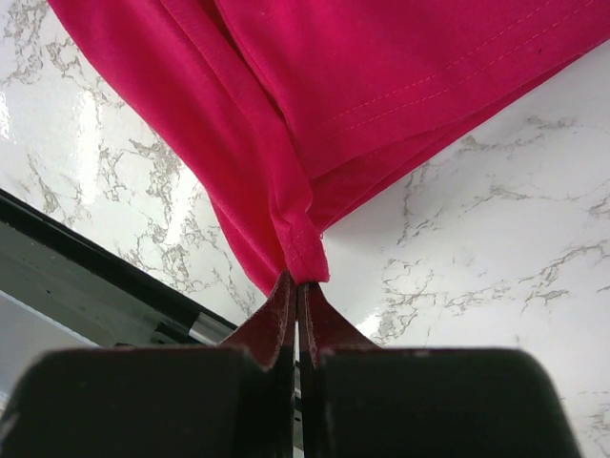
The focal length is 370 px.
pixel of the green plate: Not in frame
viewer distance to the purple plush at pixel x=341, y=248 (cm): Purple plush not visible
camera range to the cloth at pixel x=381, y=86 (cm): 14.9
